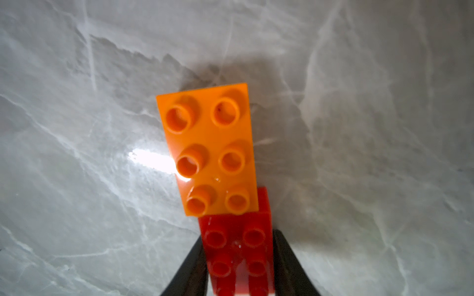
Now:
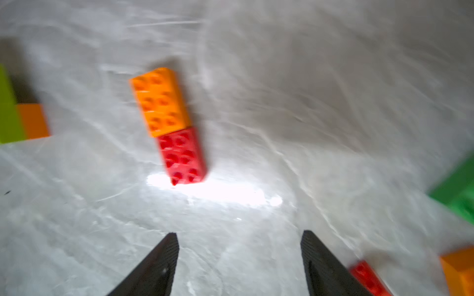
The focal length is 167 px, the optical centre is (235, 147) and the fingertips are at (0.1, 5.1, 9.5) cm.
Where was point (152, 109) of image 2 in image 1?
[202, 169]
